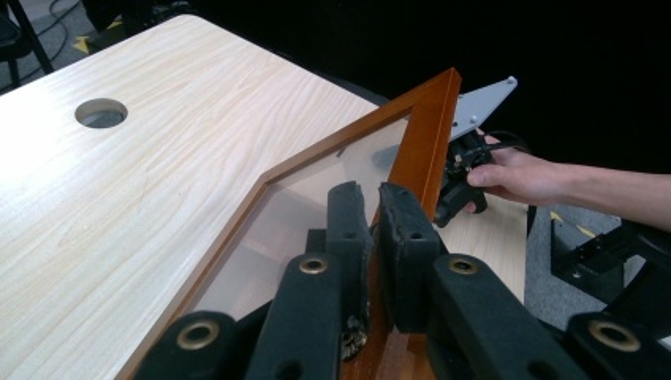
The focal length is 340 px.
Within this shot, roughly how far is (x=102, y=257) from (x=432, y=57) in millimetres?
661

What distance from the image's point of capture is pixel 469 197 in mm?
364

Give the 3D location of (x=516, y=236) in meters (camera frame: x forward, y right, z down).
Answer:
(0.452, 0.239, 0.061)

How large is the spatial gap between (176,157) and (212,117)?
77 millimetres

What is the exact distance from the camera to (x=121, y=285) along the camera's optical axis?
280 mm

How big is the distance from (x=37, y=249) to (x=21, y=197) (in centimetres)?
5.8

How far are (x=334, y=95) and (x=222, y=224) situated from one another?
275 mm

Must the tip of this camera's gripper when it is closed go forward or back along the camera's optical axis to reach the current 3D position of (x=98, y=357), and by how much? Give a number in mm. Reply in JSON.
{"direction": "forward", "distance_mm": 134}

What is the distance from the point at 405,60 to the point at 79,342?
0.705 metres

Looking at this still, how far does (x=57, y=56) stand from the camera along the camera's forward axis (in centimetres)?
137.0

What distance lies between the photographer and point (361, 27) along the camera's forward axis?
732 millimetres

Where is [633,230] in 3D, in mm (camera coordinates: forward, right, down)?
(375, 328, 44)

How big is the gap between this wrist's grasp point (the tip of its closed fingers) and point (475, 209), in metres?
0.366

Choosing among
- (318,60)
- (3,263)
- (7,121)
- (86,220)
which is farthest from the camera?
(318,60)

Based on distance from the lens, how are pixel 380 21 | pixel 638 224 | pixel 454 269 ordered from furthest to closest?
pixel 380 21 → pixel 638 224 → pixel 454 269

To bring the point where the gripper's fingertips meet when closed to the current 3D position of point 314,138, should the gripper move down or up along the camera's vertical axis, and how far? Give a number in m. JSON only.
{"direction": "up", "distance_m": 0.075}

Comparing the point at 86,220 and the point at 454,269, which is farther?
the point at 86,220

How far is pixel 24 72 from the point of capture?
4.179 ft

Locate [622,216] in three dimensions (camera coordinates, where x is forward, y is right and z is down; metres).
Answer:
(0.375, 0.316, 0.028)

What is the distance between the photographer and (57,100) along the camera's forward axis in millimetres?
374

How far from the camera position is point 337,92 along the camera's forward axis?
527 mm

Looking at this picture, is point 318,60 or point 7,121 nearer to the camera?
point 7,121

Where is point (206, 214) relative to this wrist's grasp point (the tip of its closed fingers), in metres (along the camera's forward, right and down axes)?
(0.227, -0.138, 0.017)

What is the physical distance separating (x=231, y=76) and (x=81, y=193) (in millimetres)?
247

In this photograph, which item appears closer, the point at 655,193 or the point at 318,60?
the point at 655,193

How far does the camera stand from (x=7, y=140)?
329mm

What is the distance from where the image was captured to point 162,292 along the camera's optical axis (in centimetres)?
28.6
